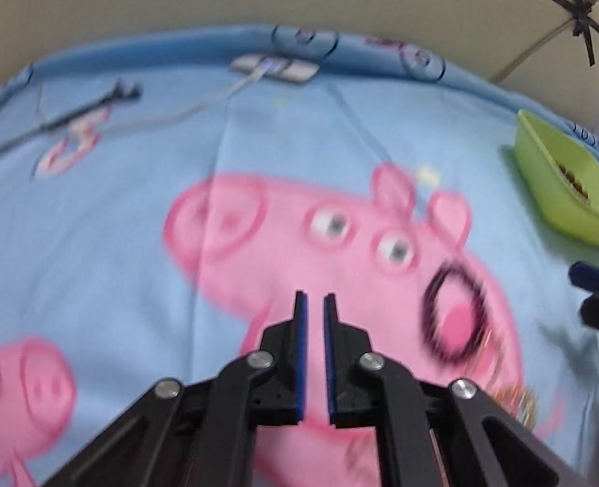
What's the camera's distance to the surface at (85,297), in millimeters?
Around 134 mm.

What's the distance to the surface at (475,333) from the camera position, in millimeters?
Around 151 mm.

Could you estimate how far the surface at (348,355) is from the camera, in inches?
Around 3.4 in.

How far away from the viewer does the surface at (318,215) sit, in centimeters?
Around 18.8 cm.

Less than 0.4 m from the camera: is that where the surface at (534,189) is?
Yes.

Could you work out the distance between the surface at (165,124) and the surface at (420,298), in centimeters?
Around 23.9 cm.

